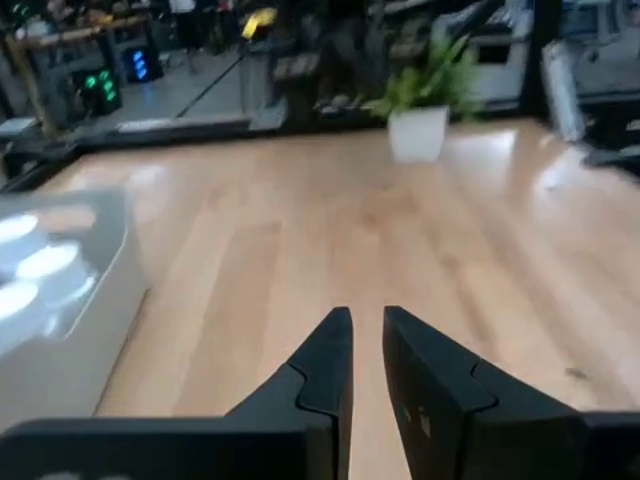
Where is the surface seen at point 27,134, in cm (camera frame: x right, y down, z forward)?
(-273.7, -99.1, 402.8)

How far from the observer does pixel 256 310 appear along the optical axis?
0.33 meters

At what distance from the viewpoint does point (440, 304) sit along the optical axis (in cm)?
31.8

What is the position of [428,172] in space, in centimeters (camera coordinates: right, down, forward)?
(13.3, -8.2, 52.8)

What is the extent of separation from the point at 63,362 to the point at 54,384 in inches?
0.48

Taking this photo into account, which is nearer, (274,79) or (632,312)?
(632,312)

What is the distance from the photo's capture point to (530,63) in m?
0.65

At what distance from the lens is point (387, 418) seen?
0.24m

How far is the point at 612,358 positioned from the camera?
0.858 feet

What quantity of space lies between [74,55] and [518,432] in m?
5.58

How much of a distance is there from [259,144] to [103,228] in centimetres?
36.0

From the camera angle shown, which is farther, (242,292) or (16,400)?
(242,292)

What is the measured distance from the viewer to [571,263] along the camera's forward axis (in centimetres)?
34.6

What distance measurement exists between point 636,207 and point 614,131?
33.9 centimetres

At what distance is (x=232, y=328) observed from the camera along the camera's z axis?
313mm

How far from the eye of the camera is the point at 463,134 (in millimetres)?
643

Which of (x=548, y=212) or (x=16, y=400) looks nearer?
(x=16, y=400)

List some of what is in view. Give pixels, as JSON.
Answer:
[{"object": "caps", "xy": [10, 266]}]
